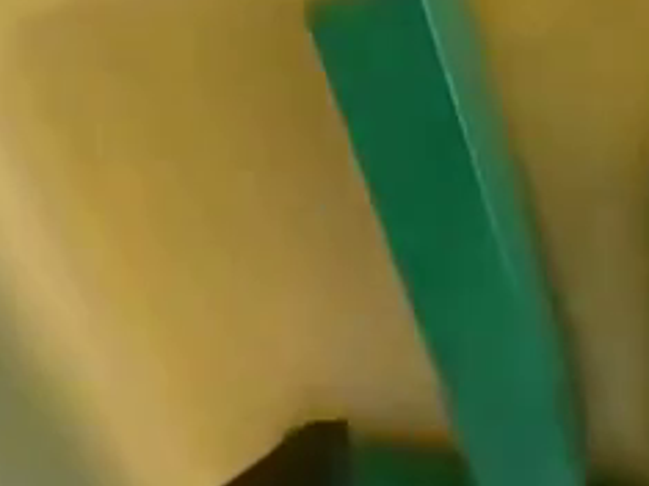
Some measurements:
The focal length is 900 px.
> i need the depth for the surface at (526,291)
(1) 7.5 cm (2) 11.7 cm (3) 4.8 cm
(2) 11.7 cm
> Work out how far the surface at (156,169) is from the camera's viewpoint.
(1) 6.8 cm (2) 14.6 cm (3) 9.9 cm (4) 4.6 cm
(2) 14.6 cm
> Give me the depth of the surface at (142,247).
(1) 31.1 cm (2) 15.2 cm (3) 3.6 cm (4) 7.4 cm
(2) 15.2 cm
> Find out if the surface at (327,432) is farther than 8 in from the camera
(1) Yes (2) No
(2) No
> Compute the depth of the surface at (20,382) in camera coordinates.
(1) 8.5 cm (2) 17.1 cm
(2) 17.1 cm
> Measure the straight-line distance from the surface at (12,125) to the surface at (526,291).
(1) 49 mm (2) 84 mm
(2) 84 mm
